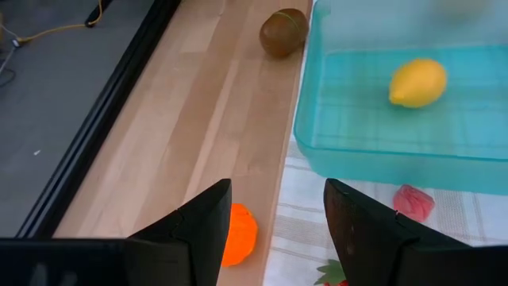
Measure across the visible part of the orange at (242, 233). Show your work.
True size: about 4.6 cm
Opposite edges: (236, 265), (247, 208)
Size in pixels = sqrt((247 - 236)^2 + (265 - 208)^2) = 58 px
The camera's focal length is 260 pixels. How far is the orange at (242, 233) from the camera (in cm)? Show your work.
Distance from the camera = focal length * true size / size in pixels = 260 * 4.6 / 58 = 20.6 cm
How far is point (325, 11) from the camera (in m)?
0.27
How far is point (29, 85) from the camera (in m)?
2.15
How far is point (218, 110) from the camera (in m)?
0.32
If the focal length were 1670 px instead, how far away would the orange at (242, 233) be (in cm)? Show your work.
Distance from the camera = focal length * true size / size in pixels = 1670 * 4.6 / 58 = 132.4 cm
